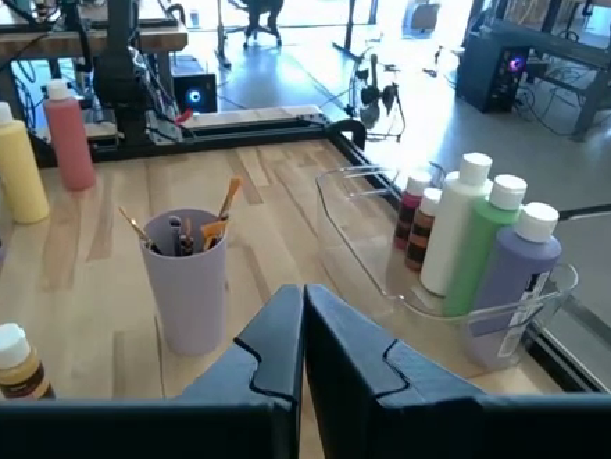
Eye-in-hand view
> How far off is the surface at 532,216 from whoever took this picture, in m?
0.371
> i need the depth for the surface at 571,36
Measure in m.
3.292
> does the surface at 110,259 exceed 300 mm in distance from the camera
Yes
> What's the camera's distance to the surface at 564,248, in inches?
80.7
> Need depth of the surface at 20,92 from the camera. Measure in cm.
158.2
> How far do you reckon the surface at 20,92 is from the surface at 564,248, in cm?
231.8
